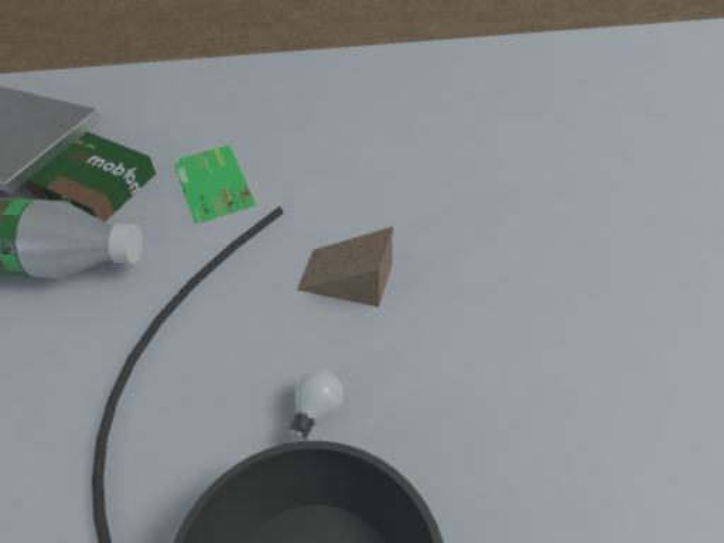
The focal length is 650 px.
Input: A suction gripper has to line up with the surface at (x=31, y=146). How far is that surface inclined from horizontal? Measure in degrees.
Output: about 8 deg
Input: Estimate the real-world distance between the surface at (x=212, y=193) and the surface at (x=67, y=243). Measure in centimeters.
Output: about 13.5 centimeters
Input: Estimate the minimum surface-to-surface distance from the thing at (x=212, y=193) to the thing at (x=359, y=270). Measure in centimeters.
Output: about 7.2 centimeters
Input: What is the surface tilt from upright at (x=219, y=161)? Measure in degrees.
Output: about 90 deg
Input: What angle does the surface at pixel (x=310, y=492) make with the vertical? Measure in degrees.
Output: about 31 deg
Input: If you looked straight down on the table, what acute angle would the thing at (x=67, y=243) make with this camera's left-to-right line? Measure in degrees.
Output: about 5 deg
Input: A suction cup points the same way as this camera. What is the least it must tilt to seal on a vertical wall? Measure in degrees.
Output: about 52 deg
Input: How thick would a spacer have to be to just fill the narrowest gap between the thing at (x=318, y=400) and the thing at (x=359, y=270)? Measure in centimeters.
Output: about 7.2 centimeters
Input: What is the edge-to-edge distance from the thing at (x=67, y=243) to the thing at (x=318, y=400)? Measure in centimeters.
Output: about 16.5 centimeters
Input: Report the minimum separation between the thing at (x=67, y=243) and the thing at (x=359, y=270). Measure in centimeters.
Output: about 12.4 centimeters
